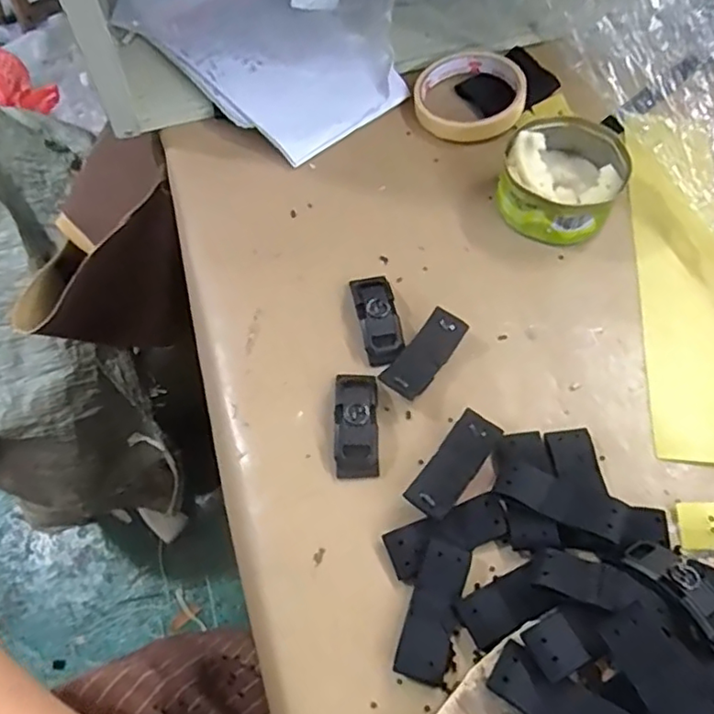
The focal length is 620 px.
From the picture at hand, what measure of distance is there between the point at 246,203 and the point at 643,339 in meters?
0.293

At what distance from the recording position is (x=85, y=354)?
2.548ft

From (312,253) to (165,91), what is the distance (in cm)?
21.3

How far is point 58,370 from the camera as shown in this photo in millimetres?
761

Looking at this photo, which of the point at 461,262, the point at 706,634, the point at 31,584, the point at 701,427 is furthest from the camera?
the point at 31,584

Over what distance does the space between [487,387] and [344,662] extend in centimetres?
17.7

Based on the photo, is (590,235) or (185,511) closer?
(590,235)

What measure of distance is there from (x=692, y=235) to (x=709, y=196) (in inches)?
1.56

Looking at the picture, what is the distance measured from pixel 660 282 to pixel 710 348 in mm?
56

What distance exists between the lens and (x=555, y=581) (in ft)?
1.009

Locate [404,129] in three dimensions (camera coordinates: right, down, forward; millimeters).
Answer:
(38, -183, 501)

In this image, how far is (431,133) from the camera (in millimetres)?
500

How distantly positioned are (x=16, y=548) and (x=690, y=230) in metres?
1.085

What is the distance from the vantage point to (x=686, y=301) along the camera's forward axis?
16.55 inches

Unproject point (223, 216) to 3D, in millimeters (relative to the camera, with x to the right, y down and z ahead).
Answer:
(-99, -104, 459)

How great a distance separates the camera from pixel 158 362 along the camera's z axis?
822mm

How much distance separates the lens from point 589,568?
316 millimetres

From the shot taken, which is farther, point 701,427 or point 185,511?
point 185,511

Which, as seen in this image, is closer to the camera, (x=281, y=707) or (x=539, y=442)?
(x=281, y=707)

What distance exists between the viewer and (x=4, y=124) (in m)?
0.840

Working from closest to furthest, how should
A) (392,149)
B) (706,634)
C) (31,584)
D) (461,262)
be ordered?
(706,634), (461,262), (392,149), (31,584)

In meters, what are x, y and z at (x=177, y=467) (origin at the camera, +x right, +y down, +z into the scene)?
(-0.256, 0.158, 0.885)

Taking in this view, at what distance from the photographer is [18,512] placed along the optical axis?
3.496ft
